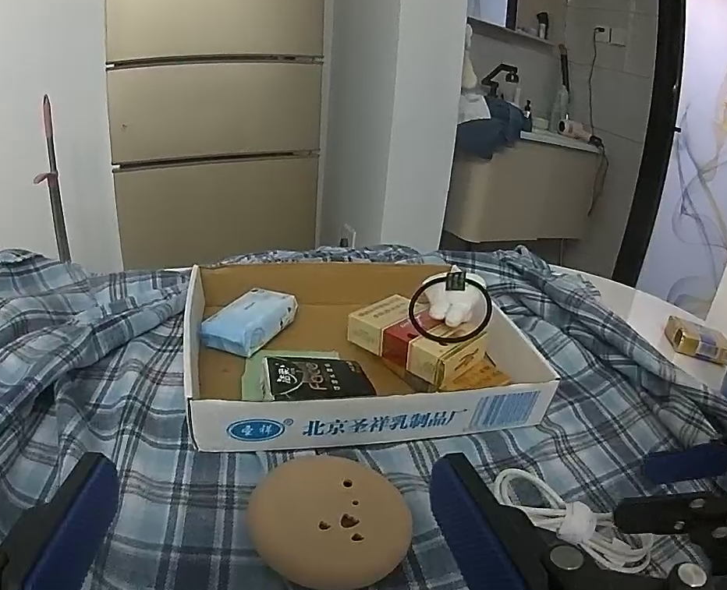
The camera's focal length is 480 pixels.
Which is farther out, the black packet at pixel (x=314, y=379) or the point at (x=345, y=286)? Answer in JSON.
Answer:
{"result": "point at (x=345, y=286)"}
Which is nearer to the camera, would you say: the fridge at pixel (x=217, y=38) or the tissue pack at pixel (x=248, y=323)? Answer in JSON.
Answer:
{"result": "tissue pack"}
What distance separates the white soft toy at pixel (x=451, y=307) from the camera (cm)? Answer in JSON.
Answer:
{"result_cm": 32.7}
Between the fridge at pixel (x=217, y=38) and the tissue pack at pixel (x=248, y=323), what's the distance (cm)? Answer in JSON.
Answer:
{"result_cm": 90.6}
